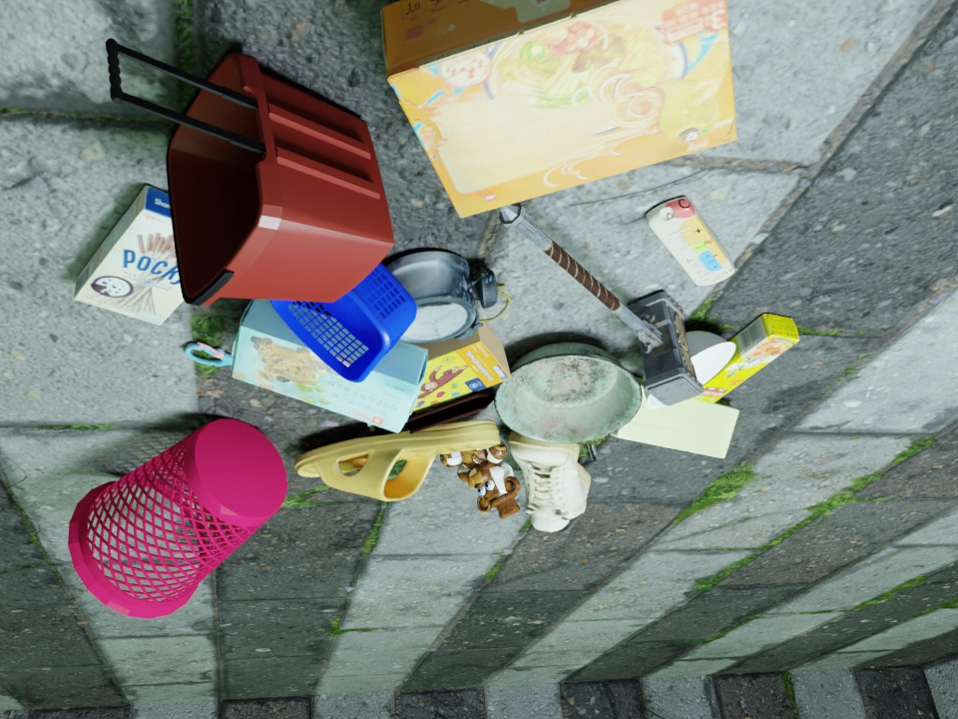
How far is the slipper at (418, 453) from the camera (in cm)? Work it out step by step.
Opposite edges: (296, 472), (502, 441)
Physical size across the view ≈ 24.9 cm
Size in pixels = √((502 − 296)² + (472 − 441)²) = 208 px
Focal length ≈ 920 px
Depth = focal length × physical size / size in pixels = 920 × 24.9 / 208 = 110.1 cm
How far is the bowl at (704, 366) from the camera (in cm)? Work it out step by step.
Opposite edges: (705, 331), (657, 408)
Physical size across the view ≈ 9.7 cm
Size in pixels = √((705 − 657)² + (408 − 331)²) = 91 px
Depth = focal length × physical size / size in pixels = 920 × 9.7 / 91 = 98.1 cm
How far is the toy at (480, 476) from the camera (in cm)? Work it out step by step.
Opposite edges: (474, 450), (501, 518)
Physical size across the view ≈ 9.2 cm
Size in pixels = √((501 − 474)² + (518 − 450)²) = 73 px
Depth = focal length × physical size / size in pixels = 920 × 9.2 / 73 = 115.9 cm
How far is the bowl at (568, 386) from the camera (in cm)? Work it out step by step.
Opposite edges: (495, 394), (642, 394)
Physical size across the view ≈ 16.0 cm
Size in pixels = 642 − 495 = 147 px
Depth = focal length × physical size / size in pixels = 920 × 16.0 / 147 = 100.1 cm
